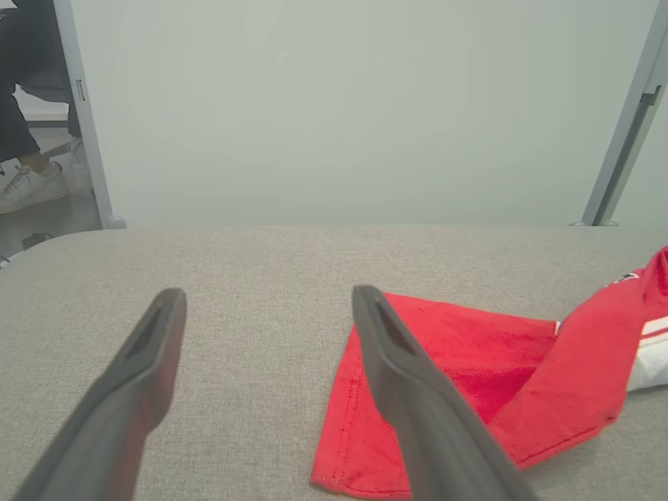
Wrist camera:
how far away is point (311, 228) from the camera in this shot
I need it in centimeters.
52.5 cm from the camera.
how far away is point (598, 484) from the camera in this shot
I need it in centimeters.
24.9 cm from the camera.
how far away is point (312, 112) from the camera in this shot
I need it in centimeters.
76.6 cm from the camera.
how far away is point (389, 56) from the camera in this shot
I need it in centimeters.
73.6 cm from the camera.
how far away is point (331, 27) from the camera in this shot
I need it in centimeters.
70.6 cm from the camera.
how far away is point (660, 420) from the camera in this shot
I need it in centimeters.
28.9 cm from the camera.
